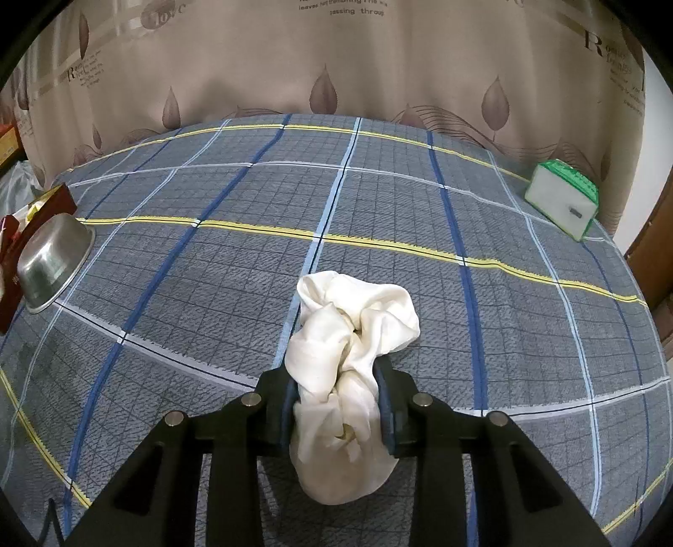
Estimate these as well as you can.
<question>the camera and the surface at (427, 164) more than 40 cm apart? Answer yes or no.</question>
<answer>no</answer>
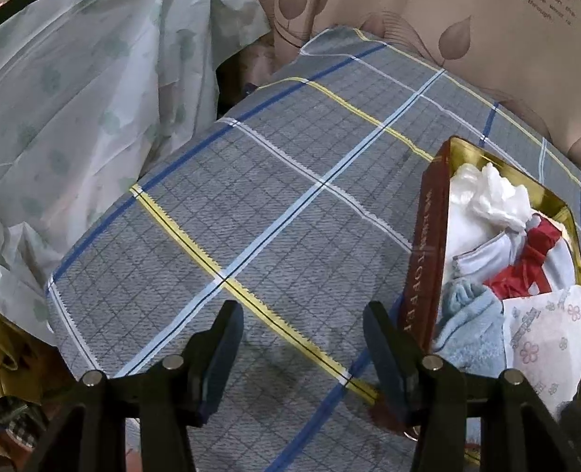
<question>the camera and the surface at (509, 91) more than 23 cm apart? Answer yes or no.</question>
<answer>yes</answer>
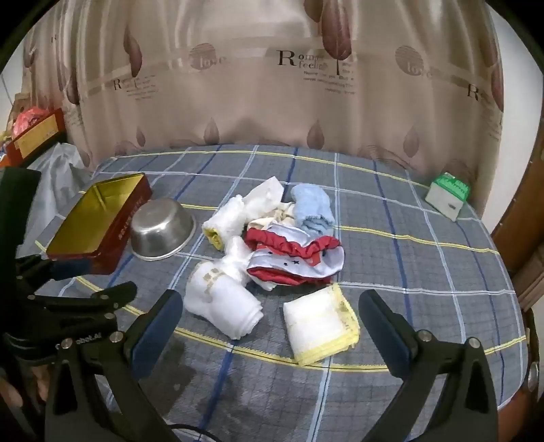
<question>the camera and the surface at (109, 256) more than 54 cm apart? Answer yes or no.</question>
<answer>no</answer>
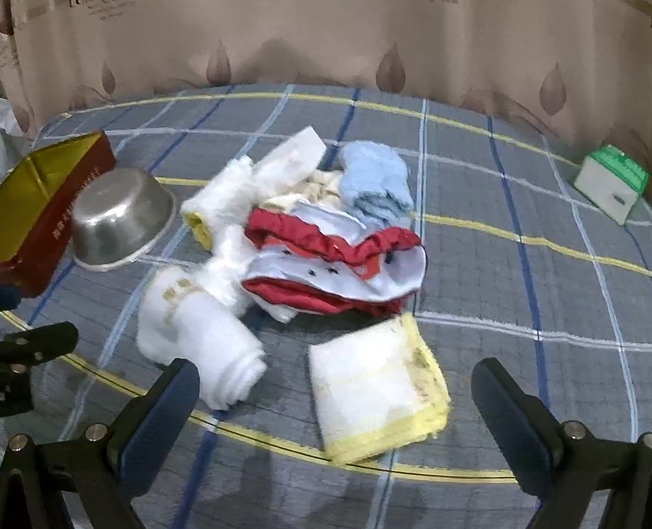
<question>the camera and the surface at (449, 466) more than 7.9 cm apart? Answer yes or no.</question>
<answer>yes</answer>
